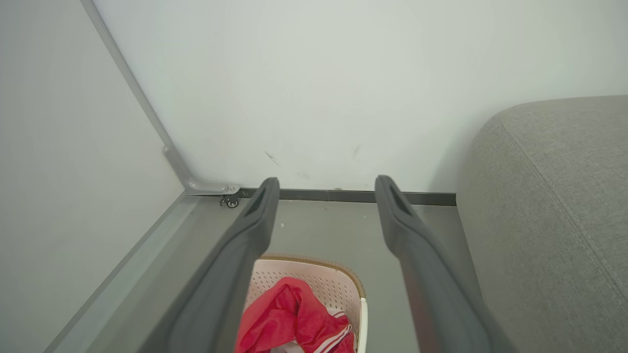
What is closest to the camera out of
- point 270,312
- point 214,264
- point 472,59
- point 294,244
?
point 214,264

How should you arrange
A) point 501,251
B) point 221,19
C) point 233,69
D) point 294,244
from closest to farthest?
point 501,251 → point 221,19 → point 233,69 → point 294,244

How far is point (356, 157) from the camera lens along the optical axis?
0.645 meters

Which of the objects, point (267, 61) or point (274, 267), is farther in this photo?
point (267, 61)

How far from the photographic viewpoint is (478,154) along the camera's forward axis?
0.415 meters

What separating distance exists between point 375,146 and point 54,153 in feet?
2.337

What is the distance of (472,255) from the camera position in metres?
0.422

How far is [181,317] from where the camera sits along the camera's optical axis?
0.181ft

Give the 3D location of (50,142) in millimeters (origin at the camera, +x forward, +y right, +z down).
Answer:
(489, -545, -63)

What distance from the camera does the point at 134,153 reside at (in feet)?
2.198

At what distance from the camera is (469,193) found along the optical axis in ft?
1.456

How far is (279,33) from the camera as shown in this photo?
1.650ft

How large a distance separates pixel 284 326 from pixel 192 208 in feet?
2.148

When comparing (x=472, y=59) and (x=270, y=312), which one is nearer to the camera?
(x=270, y=312)

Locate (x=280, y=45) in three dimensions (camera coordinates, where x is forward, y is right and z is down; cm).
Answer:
(51.8, -6.5, -27.1)

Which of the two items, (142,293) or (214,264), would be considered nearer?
(214,264)

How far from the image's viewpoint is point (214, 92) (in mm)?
634

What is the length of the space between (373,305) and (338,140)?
1.275 feet

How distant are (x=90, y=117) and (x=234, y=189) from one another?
41.4cm

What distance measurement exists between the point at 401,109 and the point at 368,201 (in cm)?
29.9

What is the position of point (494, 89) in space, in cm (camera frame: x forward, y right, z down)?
(45.8, 35.2, -16.0)

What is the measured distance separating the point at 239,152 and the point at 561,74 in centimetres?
75.2

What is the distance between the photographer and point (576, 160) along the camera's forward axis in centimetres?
26.1
